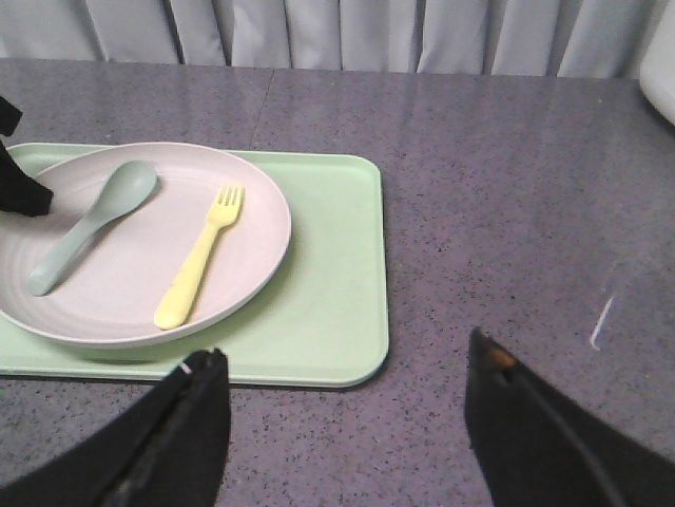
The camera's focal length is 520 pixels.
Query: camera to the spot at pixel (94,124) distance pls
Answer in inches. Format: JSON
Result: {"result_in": 22.8}
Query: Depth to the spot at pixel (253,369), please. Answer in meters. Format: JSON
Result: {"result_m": 0.338}
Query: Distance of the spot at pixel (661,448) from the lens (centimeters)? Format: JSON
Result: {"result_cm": 30.3}
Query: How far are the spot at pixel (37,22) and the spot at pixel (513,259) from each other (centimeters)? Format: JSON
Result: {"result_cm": 66.8}
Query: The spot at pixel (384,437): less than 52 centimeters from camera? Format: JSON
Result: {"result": true}
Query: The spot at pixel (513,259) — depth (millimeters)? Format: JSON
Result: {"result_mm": 423}
